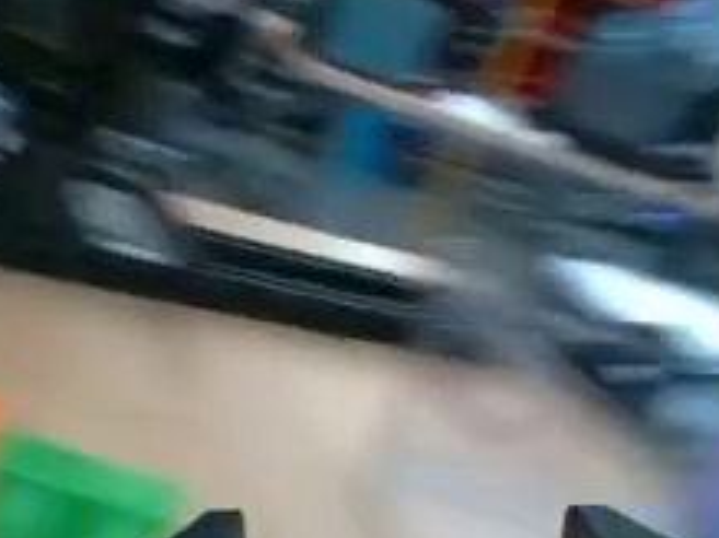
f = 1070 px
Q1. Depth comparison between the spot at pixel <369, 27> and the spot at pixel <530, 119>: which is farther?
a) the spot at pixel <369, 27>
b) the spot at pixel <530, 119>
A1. b

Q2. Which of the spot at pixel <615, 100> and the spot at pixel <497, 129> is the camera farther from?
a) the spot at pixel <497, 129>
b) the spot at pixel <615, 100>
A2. b

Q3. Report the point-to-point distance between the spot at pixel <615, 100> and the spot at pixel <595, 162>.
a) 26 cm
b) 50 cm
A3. a

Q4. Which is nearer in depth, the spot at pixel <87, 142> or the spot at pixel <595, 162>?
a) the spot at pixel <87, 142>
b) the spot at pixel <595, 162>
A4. a

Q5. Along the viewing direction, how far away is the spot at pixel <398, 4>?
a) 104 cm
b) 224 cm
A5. b

